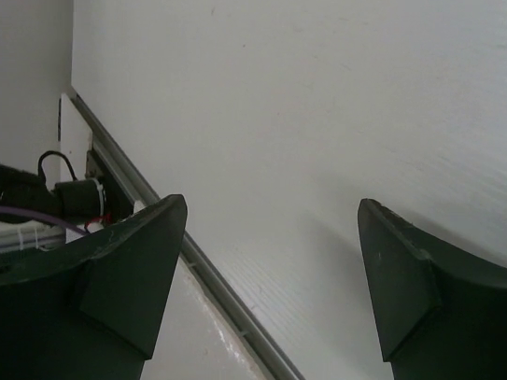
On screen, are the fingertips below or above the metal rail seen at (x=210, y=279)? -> above
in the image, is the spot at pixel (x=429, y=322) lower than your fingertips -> yes
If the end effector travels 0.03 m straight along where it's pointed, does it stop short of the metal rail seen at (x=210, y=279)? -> yes
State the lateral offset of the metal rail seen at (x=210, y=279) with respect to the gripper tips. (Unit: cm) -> left: 6.3 cm
